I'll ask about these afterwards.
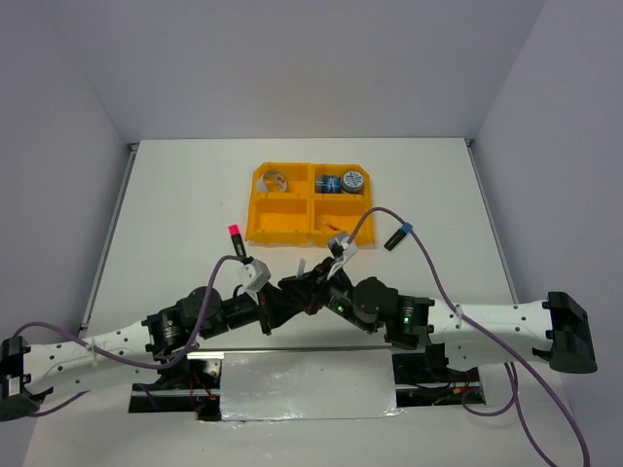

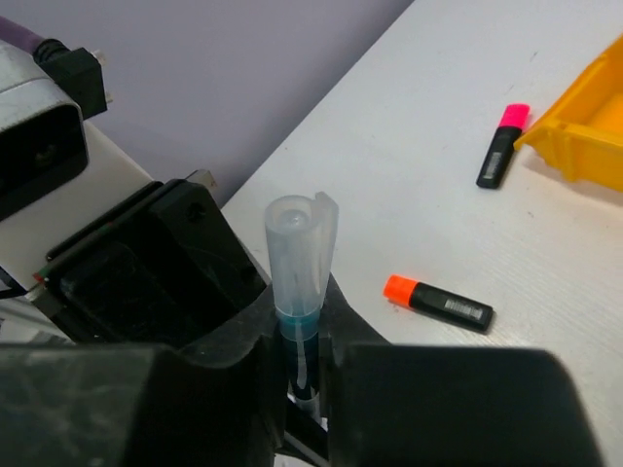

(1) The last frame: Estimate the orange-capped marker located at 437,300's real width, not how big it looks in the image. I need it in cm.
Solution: 2.6
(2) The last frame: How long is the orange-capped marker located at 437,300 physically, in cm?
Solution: 10.5
